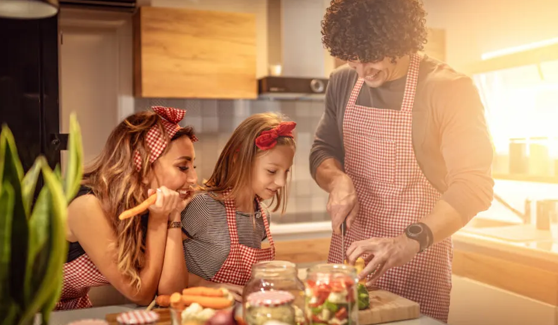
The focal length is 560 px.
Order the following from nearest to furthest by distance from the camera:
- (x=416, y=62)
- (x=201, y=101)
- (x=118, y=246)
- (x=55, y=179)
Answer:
(x=55, y=179)
(x=118, y=246)
(x=416, y=62)
(x=201, y=101)

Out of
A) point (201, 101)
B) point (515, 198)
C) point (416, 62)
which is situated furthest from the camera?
point (201, 101)

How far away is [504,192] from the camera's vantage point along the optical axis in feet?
9.53

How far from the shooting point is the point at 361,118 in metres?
1.84

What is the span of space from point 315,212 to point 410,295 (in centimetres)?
211

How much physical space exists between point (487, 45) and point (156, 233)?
226 cm

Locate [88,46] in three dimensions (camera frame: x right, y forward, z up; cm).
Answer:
(-114, 333, 69)

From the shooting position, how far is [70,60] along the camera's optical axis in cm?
329

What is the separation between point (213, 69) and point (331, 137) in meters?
1.42

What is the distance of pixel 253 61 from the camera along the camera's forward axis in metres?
3.30

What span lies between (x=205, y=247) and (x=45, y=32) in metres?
0.76

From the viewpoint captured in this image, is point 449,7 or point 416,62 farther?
point 449,7

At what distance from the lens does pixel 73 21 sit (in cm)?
328

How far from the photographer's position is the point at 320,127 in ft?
6.49

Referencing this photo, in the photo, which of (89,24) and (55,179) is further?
(89,24)

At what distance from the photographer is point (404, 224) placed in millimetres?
1739

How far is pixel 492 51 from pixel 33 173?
2663mm

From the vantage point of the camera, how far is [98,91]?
11.0 ft

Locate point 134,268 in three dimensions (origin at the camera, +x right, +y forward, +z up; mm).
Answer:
(-381, 1475, -282)

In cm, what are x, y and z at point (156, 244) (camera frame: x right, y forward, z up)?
(-33, 149, -22)

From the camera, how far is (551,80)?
2.58 metres

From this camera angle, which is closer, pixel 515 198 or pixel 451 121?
pixel 451 121

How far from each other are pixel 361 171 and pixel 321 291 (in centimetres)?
96
